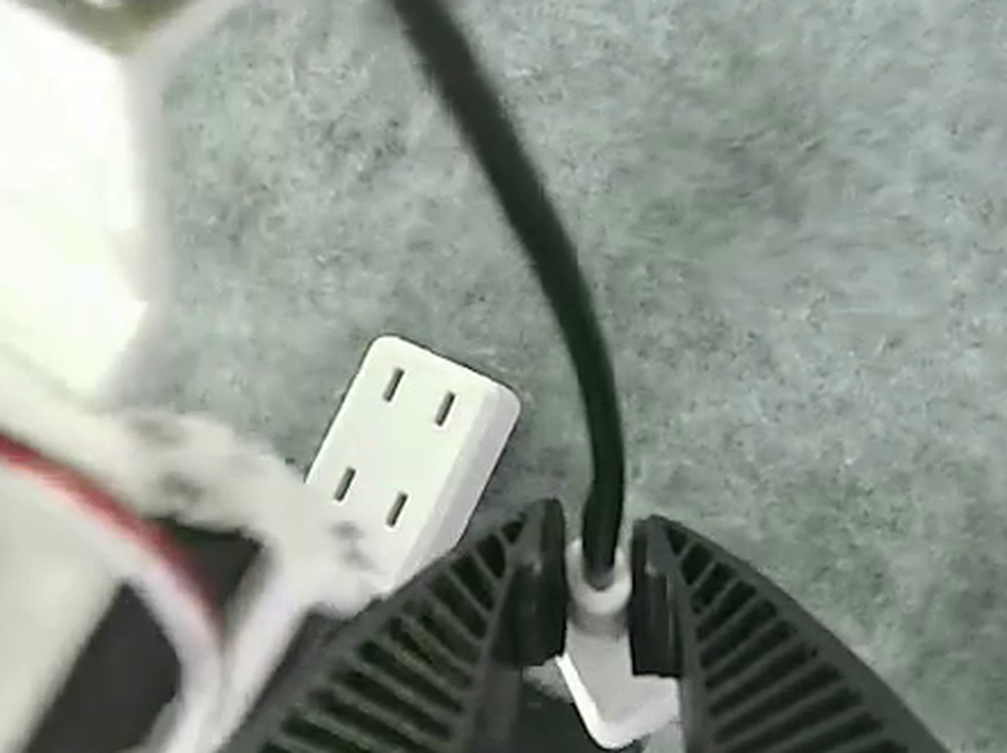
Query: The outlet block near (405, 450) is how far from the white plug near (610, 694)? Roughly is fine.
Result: My estimate is 96 millimetres.
